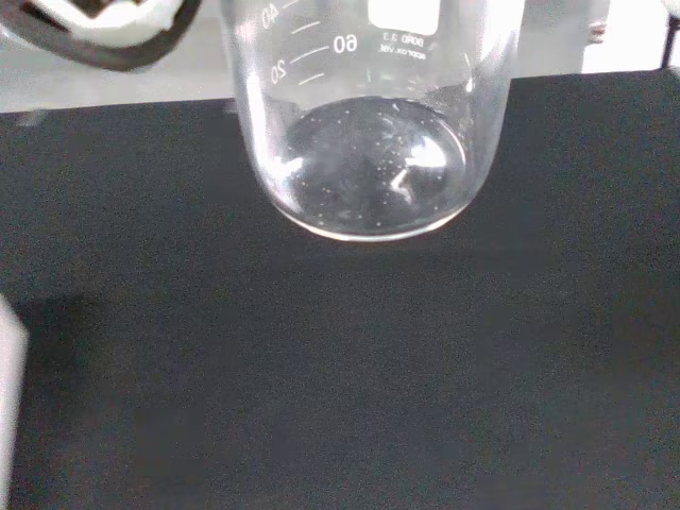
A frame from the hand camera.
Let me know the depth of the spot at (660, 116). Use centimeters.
72.4 centimeters
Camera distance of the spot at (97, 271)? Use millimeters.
607 millimeters
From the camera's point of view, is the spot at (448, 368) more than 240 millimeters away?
yes
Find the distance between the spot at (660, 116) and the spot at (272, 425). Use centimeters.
55.1 centimeters
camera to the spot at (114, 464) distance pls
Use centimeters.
45.1 centimeters
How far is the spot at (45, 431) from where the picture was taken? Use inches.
18.8 inches
